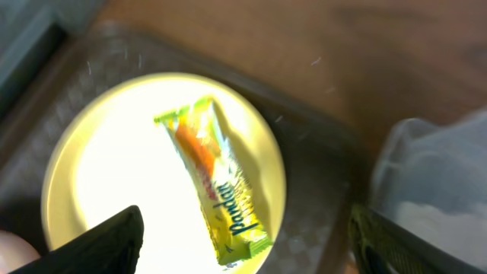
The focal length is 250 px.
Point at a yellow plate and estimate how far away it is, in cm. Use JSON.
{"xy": [103, 130], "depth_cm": 21.2}
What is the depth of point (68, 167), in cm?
20.2
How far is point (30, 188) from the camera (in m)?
0.208
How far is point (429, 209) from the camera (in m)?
0.205
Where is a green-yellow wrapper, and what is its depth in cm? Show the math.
Pixel: (240, 239)
Edge pixels: (181, 107), (249, 258)
Span in the image = √((249 − 181)² + (258 − 107)²) = 166 px
Physical span ≈ 13.2 cm
Depth = focal length × physical span / span in the image = 250 × 13.2 / 166 = 19.9 cm
